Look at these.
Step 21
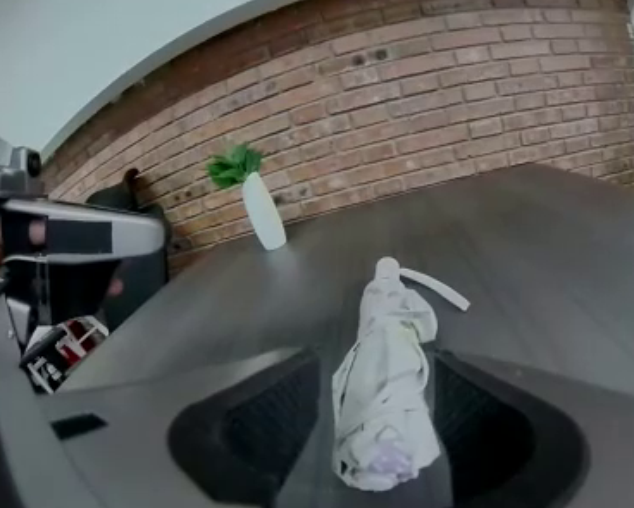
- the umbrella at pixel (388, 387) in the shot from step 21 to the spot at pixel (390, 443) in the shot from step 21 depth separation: 3.1cm
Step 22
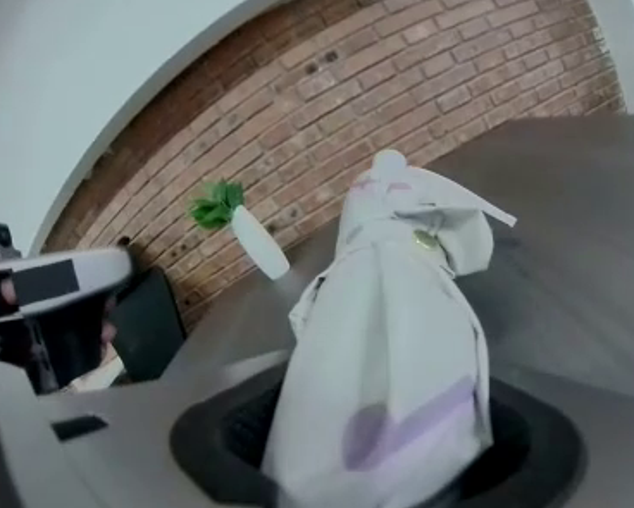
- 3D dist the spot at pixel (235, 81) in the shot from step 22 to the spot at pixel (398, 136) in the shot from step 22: 55.7cm
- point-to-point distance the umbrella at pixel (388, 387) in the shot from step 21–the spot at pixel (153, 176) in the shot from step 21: 114.9cm
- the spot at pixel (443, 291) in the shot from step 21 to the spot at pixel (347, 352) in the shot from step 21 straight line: 14.4cm
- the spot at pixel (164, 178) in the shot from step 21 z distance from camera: 97.2cm
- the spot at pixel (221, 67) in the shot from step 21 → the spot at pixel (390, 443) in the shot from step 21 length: 102.6cm
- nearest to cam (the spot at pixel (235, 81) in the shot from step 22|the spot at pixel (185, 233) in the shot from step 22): the spot at pixel (235, 81) in the shot from step 22
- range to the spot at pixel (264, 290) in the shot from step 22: 70.1cm
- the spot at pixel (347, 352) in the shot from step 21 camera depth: 29.7cm
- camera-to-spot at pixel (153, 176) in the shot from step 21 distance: 97.9cm
